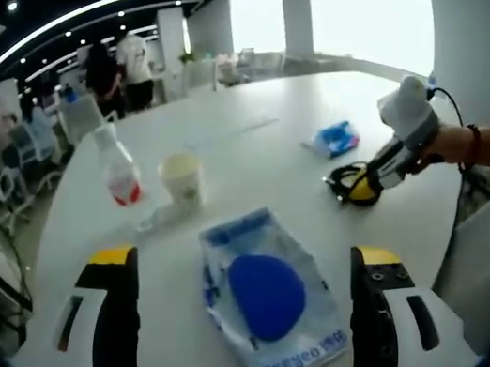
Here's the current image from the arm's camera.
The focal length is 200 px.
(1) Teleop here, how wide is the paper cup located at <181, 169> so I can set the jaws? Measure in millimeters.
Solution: About 57 mm
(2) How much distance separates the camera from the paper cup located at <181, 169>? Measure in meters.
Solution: About 0.309 m
